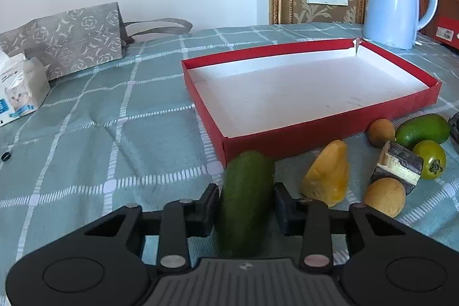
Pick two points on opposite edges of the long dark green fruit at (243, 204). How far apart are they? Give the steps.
Actual span ≈ 2.8 cm
Edge pixels: (220, 201), (270, 209)
Span in the image = √((270 − 220)² + (209 − 201)²) = 51 px
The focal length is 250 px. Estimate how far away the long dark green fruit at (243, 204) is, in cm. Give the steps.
Depth = focal length × actual span ÷ span in the image = 250 × 2.8 ÷ 51 = 13.7 cm
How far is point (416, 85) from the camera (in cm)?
30.1
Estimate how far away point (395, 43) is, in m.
0.516
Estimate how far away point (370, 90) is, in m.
0.301
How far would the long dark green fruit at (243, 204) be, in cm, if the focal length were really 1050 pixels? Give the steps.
Depth = focal length × actual span ÷ span in the image = 1050 × 2.8 ÷ 51 = 57.6 cm
